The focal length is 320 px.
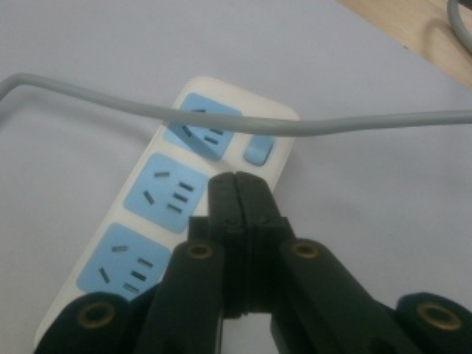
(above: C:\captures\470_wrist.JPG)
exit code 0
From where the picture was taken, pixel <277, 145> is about 6.9 inches away.
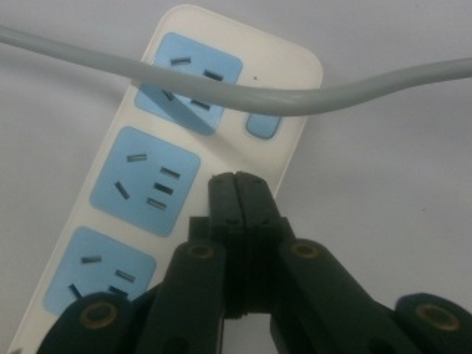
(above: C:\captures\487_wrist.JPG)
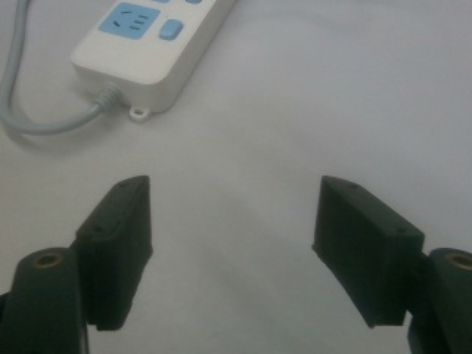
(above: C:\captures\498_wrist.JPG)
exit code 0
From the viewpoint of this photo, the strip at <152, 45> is 8.1 inches away.
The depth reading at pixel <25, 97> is 8.6 inches.
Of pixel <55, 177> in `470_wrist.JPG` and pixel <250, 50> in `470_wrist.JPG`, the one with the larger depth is pixel <250, 50> in `470_wrist.JPG`.
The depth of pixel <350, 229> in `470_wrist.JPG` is 7.6 inches.
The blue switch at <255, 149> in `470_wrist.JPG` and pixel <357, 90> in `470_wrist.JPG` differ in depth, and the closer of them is the blue switch at <255, 149> in `470_wrist.JPG`.
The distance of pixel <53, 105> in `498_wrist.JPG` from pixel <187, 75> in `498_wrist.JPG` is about 3.9 inches.
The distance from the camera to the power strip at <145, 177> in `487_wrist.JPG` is 4.7 inches.
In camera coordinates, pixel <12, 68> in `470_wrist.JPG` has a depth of 8.3 inches.
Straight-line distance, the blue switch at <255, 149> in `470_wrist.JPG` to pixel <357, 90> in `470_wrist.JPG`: 4.0 inches.
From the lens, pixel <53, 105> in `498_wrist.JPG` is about 8.5 inches away.
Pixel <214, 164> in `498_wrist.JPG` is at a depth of 7.9 inches.
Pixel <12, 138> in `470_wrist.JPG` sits 7.6 inches from the camera.
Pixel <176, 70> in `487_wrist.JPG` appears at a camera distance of 4.9 inches.
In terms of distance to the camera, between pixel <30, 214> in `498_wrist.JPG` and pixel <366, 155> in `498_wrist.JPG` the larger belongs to pixel <366, 155> in `498_wrist.JPG`.
